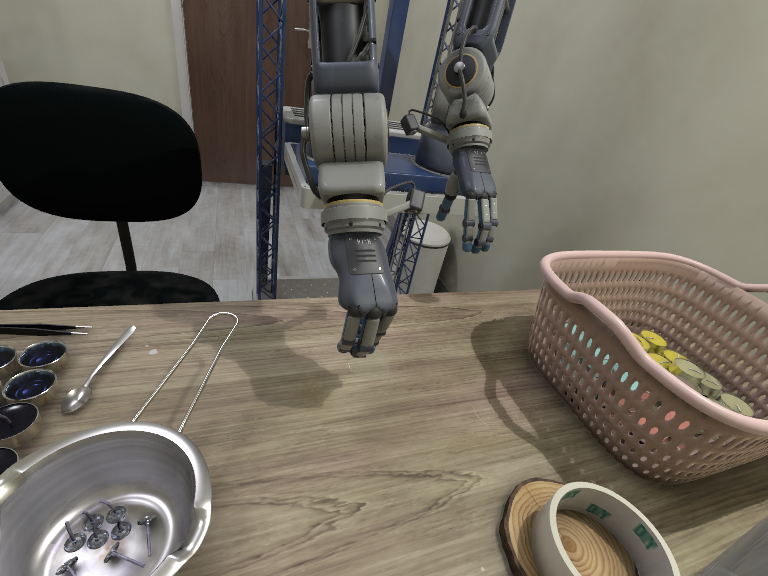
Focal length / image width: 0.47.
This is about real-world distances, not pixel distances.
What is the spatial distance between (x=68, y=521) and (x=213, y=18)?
268.2 centimetres

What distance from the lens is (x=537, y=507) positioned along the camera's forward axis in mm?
345

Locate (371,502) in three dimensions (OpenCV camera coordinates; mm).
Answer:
(-11, 189, 333)

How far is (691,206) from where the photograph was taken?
0.882m

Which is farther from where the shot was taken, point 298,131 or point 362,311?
point 298,131

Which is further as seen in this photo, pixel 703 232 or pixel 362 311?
pixel 703 232

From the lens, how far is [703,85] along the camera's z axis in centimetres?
85.2

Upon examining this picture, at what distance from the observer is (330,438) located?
37.7 centimetres

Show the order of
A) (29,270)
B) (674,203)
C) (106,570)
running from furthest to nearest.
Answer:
(29,270) → (674,203) → (106,570)

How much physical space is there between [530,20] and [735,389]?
53.21 inches

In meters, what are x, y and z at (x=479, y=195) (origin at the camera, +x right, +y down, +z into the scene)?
(0.132, -0.127, 0.520)

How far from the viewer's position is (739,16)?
78.8cm

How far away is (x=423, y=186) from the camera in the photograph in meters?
0.874

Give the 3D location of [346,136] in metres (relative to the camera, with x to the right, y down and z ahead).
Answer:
(-0.034, -0.139, 0.346)

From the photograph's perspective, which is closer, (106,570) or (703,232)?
(106,570)

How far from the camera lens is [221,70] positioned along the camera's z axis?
232.8 cm

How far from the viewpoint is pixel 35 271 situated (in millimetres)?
1595

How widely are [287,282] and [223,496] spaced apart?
1.286 meters

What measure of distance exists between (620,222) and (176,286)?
3.943 ft

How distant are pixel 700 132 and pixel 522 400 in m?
0.836

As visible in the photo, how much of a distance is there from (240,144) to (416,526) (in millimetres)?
2765

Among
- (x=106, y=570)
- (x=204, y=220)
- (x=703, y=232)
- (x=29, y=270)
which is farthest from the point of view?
(x=204, y=220)

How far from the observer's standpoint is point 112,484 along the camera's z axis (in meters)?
0.298
